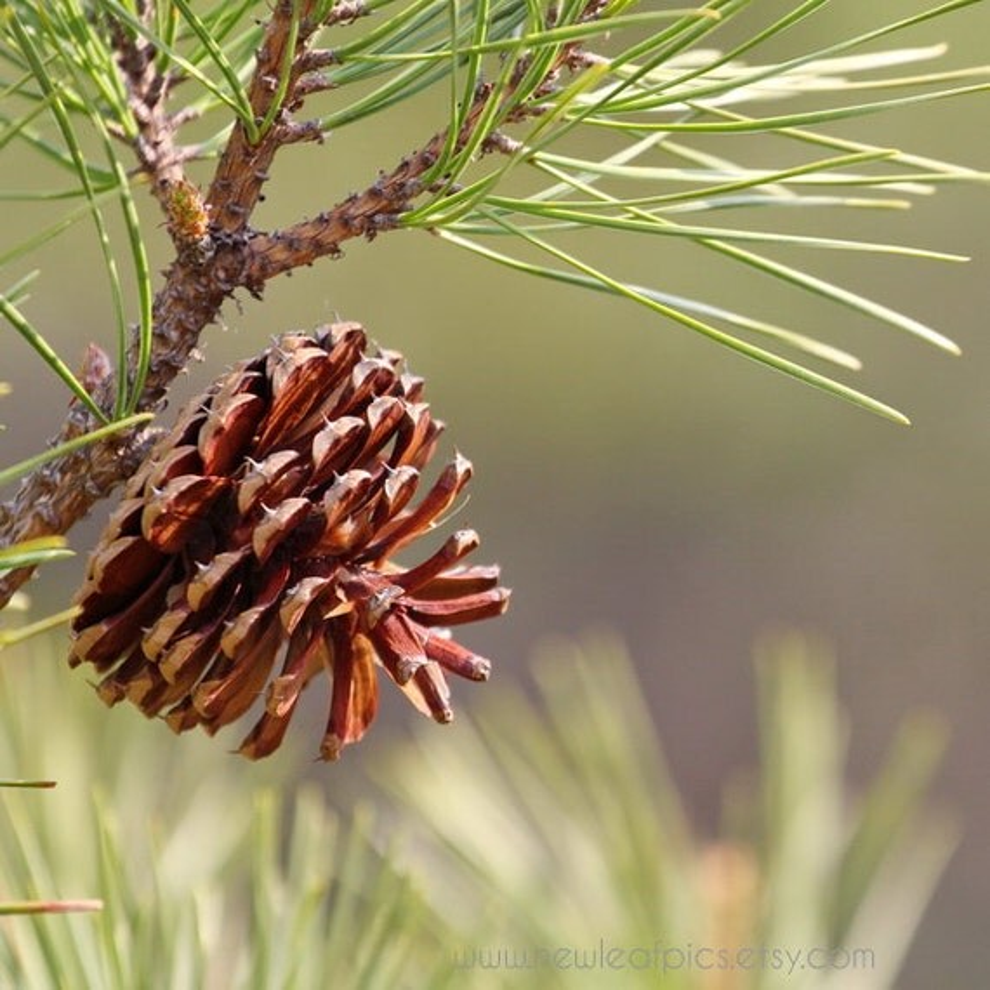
The pine cone at (285, 553) measures 2.0 inches across.
